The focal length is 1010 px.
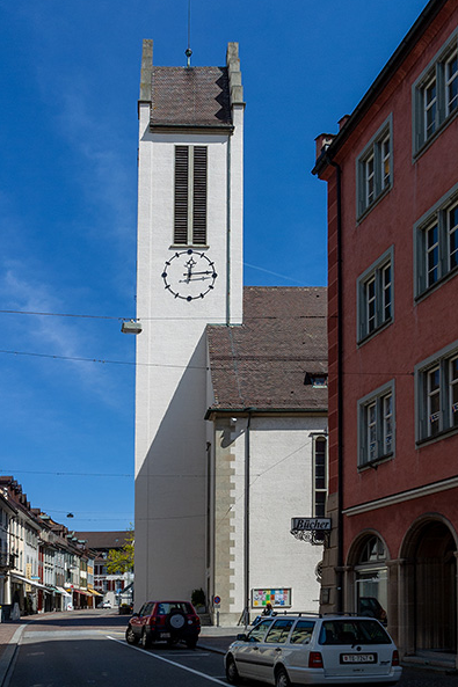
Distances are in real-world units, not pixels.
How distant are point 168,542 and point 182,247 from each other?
15.4 m

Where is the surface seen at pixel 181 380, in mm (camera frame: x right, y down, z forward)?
(-2467, 1926, 52504)

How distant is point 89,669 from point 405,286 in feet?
36.4

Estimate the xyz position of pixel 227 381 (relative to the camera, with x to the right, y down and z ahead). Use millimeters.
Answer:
(-55, 1816, 48008)

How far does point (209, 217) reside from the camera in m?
54.2

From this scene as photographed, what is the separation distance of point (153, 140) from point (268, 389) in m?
16.1

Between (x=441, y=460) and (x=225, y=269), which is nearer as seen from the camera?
(x=441, y=460)

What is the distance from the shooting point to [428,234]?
2264 cm

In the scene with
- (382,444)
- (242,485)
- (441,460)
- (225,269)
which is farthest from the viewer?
(225,269)

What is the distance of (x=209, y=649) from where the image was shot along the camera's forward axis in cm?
2849

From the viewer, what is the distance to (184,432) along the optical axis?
51931 millimetres

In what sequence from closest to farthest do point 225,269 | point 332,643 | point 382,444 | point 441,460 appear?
point 332,643
point 441,460
point 382,444
point 225,269

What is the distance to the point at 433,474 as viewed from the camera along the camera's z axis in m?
21.1

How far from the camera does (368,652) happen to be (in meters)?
14.9

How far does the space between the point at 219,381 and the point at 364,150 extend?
74.6 feet

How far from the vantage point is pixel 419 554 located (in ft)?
73.1

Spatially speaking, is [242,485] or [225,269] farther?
[225,269]

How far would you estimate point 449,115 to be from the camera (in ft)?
69.8

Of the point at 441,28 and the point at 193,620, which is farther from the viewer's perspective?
the point at 193,620

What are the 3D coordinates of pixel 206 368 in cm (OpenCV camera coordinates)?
(-112, 130, 5164)

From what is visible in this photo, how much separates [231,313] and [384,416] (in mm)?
29181

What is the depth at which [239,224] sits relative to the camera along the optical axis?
54329 millimetres

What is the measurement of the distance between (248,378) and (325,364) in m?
4.08
